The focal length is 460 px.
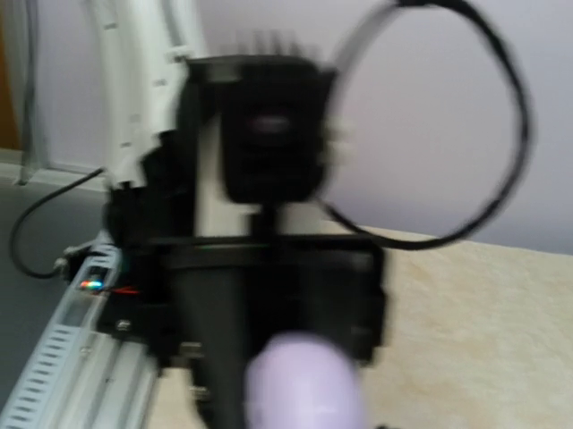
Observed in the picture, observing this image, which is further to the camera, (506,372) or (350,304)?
(506,372)

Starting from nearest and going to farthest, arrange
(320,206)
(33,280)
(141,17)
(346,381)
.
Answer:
(346,381), (320,206), (141,17), (33,280)

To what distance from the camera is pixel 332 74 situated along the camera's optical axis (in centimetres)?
12.0

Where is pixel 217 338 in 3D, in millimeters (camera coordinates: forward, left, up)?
(134, 20, -37)

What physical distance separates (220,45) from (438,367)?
495 millimetres

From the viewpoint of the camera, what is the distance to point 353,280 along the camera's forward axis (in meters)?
0.15

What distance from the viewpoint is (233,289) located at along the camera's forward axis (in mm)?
148

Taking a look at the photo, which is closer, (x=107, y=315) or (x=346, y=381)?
(x=346, y=381)

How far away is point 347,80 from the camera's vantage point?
0.62 m

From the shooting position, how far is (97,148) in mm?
706

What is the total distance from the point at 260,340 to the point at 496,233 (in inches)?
27.75

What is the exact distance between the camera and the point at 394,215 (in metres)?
0.74

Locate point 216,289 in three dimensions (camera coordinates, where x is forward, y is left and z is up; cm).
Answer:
(14.8, 2.2, -2.4)

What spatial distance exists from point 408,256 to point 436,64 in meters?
0.27

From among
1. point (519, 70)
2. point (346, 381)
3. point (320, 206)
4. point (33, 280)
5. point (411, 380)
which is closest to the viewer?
point (346, 381)

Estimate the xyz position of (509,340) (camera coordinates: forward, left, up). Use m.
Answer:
(0.532, -0.288, -0.160)

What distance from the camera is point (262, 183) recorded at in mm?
139

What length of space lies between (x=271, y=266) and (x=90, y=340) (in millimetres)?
373

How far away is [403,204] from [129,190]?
1.509 ft

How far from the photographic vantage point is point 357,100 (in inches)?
24.91

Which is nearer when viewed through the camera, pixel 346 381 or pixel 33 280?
pixel 346 381

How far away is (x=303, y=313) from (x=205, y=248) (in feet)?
0.15

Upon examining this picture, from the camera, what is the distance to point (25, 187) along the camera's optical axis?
66.0 cm
